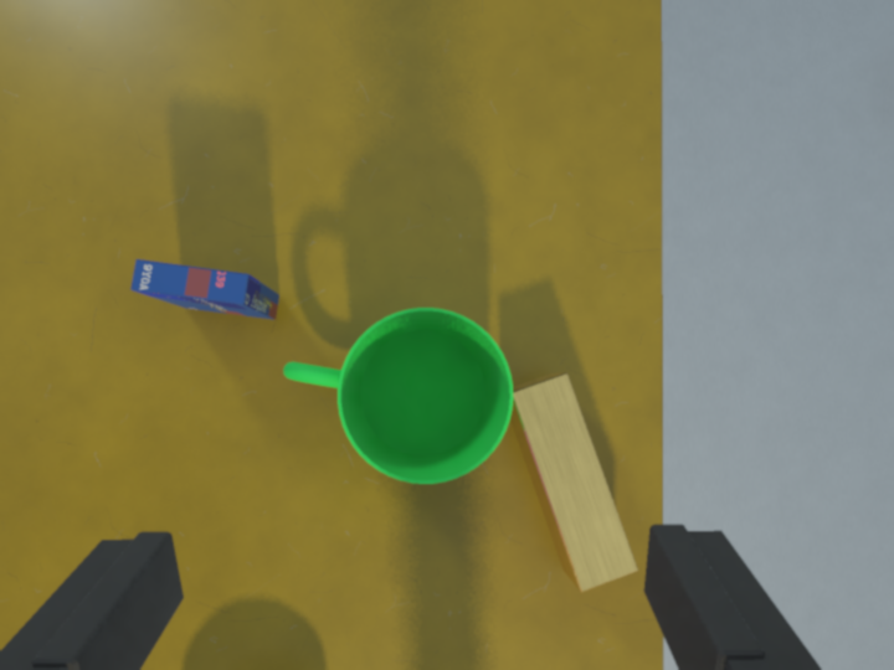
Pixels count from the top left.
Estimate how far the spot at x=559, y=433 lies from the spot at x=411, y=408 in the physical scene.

94 millimeters

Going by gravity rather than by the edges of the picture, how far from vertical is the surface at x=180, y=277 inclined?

90°

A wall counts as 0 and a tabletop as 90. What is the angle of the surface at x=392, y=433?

90°

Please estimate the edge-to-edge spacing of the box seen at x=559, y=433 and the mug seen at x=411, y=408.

6 millimeters

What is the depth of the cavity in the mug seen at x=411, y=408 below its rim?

70 millimeters

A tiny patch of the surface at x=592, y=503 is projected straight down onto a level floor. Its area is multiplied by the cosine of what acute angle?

0°

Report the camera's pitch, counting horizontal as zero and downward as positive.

84°

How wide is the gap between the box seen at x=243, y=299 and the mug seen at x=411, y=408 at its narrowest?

34 millimeters

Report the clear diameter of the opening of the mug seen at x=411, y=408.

88 millimeters

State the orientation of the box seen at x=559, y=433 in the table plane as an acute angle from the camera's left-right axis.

71°

